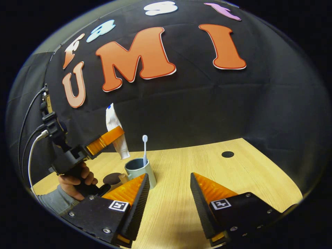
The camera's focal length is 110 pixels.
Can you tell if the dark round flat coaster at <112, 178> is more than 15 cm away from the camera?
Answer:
yep
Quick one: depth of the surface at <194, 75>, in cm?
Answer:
roughly 40.4 cm
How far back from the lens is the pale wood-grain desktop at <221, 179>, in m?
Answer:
roughly 0.276 m
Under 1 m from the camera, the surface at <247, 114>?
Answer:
yep
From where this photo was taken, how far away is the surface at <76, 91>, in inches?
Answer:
roughly 20.0 in
